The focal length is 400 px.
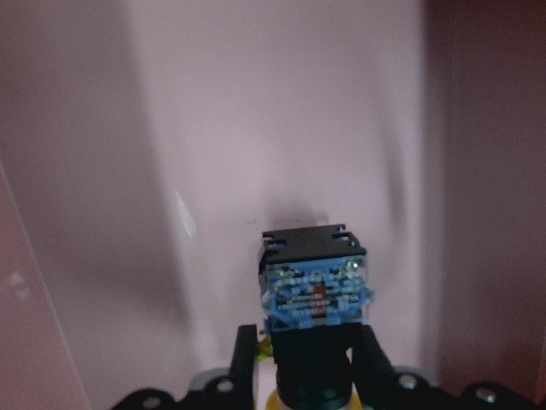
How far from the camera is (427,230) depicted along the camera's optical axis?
16.1cm

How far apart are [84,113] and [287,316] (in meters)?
0.099

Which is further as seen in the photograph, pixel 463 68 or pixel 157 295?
pixel 157 295

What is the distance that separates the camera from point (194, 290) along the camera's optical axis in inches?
6.46

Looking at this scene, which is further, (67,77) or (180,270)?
(180,270)

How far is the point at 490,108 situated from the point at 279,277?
10.0cm

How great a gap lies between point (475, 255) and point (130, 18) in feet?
0.525

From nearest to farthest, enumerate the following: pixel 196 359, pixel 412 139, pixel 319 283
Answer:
pixel 319 283, pixel 412 139, pixel 196 359

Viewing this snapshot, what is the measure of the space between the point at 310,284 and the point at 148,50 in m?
0.095

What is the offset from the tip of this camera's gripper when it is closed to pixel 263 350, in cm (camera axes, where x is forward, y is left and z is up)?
(-1.4, 1.6, 0.4)

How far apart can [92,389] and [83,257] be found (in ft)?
0.218

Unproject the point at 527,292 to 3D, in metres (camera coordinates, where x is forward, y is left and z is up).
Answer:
(0.175, -0.112, -0.038)

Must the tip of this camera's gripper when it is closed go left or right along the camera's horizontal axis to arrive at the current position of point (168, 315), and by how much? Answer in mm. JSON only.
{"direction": "left", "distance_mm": 57}

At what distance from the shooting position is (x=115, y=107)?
0.138m

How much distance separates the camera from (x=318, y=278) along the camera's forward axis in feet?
0.420

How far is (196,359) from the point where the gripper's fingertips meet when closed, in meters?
0.050

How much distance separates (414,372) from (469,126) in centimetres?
9.1

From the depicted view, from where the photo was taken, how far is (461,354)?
0.604 feet

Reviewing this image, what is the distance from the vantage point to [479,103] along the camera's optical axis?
5.72 inches

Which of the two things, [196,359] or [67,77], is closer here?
[67,77]

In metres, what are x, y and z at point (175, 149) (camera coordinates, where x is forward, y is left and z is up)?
(0.145, 0.036, 0.021)

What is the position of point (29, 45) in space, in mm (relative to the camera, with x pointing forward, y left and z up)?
(130, 81, 53)

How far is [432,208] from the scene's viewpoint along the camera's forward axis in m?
0.158

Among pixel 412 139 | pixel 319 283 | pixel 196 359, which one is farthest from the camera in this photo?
pixel 196 359

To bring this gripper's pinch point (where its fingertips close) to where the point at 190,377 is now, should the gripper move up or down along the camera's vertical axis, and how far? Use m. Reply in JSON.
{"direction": "down", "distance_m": 0.020}

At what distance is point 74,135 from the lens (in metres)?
0.141

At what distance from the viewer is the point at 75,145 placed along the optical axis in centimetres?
14.2
